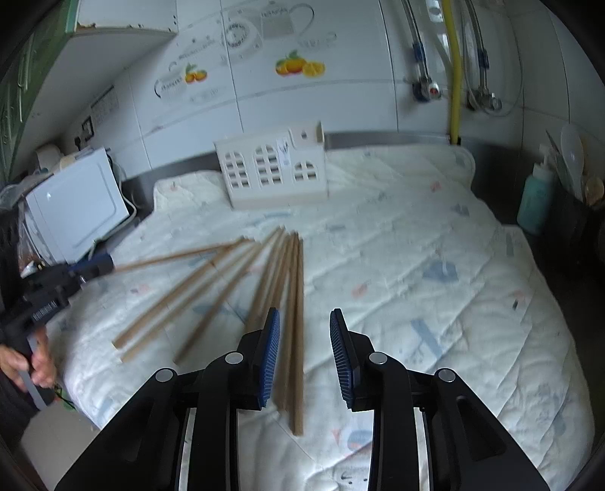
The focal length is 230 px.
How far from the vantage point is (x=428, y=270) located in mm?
229

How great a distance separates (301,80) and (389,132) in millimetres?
206

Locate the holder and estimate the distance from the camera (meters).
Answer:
(274, 172), 0.381 meters

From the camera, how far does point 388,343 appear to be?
17.1 centimetres

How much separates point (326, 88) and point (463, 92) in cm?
28.6

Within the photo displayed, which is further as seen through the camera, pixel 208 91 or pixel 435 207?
pixel 208 91

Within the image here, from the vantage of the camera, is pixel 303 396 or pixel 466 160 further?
pixel 466 160

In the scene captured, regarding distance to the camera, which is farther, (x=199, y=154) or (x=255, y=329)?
(x=199, y=154)

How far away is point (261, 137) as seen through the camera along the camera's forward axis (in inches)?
13.46

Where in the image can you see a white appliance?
(79, 204)

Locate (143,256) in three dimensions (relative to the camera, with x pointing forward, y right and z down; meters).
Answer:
(0.354, -0.289, -0.001)

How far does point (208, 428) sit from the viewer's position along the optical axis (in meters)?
0.045

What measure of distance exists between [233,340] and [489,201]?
51.7 cm

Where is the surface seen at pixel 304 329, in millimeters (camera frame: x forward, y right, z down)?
(198, 2, 64)

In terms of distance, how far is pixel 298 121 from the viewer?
42.4 centimetres

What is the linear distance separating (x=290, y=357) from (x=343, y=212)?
10.18 inches

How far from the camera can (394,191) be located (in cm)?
41.0

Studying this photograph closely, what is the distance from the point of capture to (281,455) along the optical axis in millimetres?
111

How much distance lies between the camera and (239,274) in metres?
0.273
